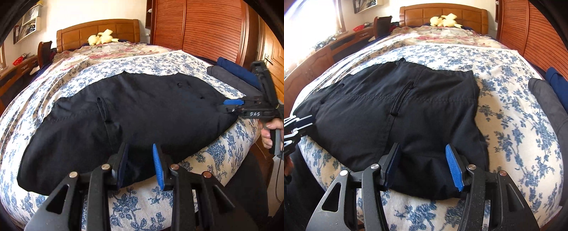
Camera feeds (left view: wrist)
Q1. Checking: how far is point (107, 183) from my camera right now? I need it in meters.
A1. About 0.062 m.

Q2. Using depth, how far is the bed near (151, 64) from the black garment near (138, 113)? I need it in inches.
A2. Roughly 20.3 in in a straight line.

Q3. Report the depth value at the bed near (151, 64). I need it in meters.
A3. Estimated at 0.583 m.

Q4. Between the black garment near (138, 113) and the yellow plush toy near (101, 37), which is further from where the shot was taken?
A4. The yellow plush toy, by depth.

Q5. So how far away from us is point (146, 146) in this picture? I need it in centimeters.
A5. Estimated at 13.3 cm.

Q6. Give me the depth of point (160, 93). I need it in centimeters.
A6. 23.4 cm, roughly.

